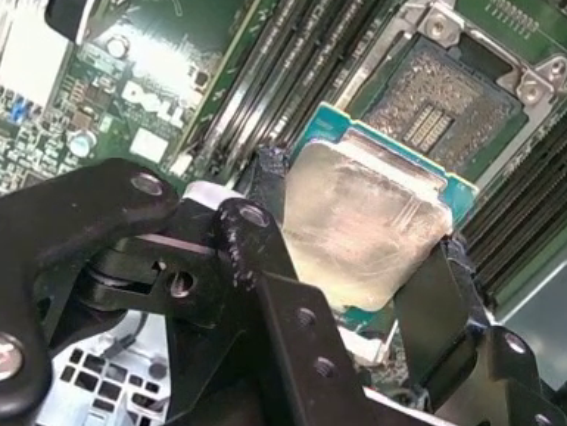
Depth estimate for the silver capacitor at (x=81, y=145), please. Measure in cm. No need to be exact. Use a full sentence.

In this image, the depth of the silver capacitor at (x=81, y=145) is roughly 25 centimetres.

